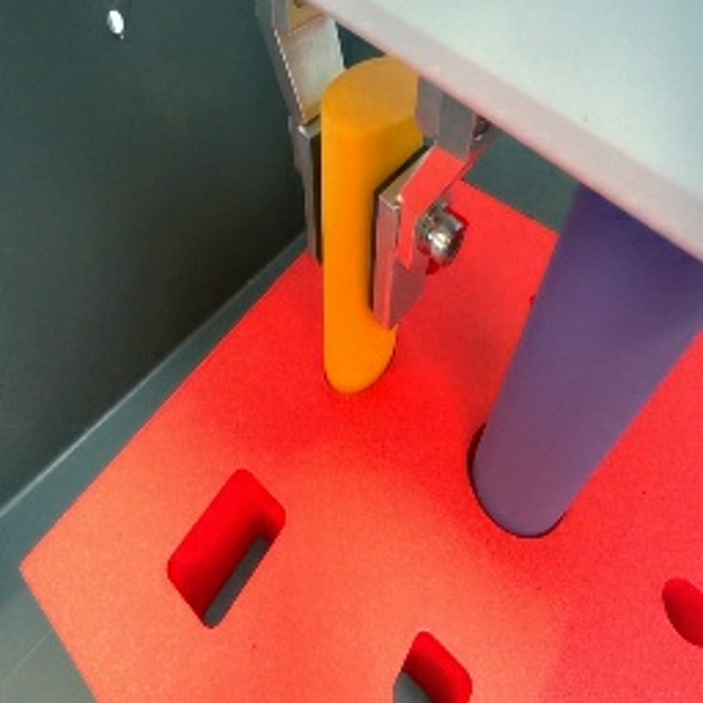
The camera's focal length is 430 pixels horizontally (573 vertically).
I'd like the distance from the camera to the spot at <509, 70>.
6.5 centimeters
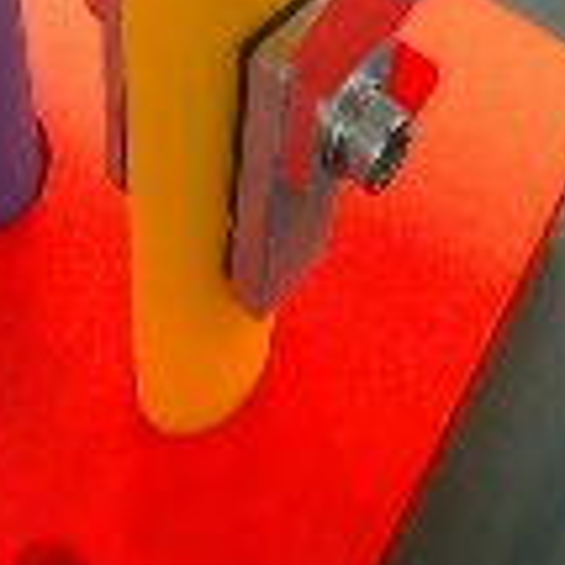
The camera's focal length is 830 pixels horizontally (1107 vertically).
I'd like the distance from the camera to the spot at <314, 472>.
17.2 centimeters
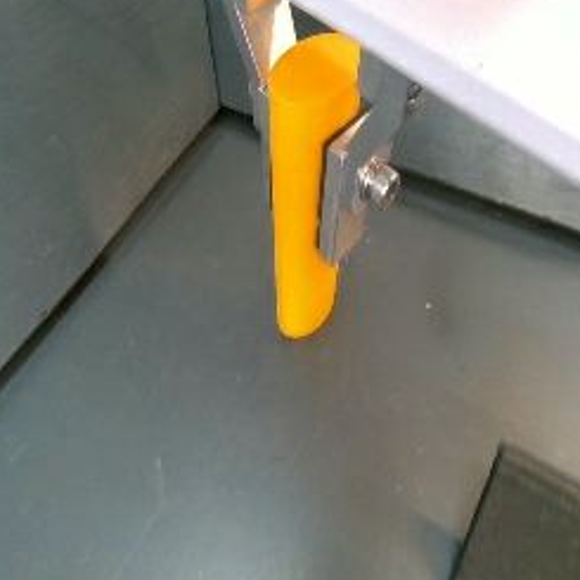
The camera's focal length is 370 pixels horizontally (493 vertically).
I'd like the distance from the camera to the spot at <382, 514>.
14.6 centimeters
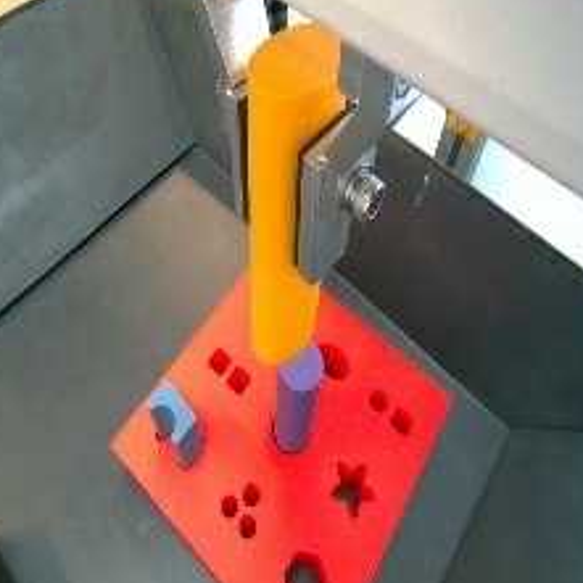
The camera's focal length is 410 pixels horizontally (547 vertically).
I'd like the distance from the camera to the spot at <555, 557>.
33.7 centimeters
